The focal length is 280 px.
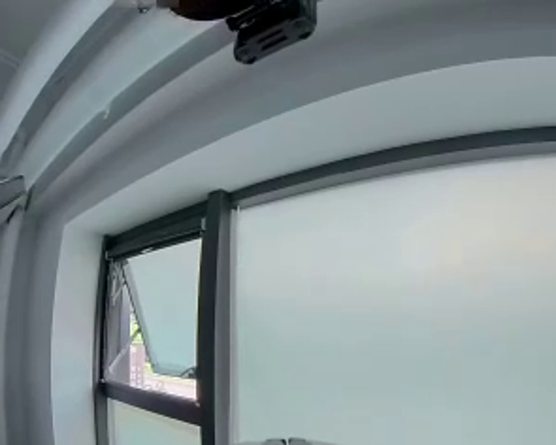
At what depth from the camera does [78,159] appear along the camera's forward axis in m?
1.250

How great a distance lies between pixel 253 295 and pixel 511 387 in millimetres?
877

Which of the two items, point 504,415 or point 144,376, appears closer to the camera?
point 504,415

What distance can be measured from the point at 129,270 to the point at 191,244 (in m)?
0.562

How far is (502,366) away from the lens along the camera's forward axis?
571mm

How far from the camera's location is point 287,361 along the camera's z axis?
871mm

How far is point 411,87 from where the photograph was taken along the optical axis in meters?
0.641

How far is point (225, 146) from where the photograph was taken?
881 mm

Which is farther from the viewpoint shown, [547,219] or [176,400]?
[176,400]

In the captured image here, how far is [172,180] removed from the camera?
105.1 cm

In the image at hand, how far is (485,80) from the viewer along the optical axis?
576mm

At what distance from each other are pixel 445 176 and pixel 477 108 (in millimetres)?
231

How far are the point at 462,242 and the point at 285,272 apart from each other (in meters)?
0.575

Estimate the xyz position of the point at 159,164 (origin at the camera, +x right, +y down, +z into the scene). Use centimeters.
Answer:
(-41.1, -21.1, 98.4)

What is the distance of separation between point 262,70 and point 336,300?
740 millimetres

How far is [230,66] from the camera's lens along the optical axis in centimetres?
89.2

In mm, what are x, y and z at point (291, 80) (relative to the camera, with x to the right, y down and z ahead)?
(34, -393, 782)

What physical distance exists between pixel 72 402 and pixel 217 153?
4.763 ft

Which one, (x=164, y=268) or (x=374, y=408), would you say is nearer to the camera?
(x=374, y=408)

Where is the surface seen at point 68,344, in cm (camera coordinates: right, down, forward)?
(-110.9, 57.5, 120.9)

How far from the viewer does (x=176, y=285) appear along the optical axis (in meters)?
1.349

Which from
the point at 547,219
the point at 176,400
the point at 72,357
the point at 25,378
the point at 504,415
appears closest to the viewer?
the point at 504,415

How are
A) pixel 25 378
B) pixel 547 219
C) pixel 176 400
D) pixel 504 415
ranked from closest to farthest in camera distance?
pixel 504 415 < pixel 547 219 < pixel 176 400 < pixel 25 378
